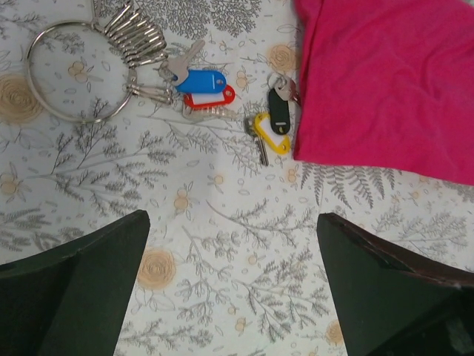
**If you cut the photo in half but wanted to keep the part of the red cloth at (387, 77), which half would you throw away, left or right?
(A) right (B) left**
(B) left

**If you faced the camera, which of your ears, left or right, would be farther from the red cloth at (387, 77)?
(A) right (B) left**
(A) right

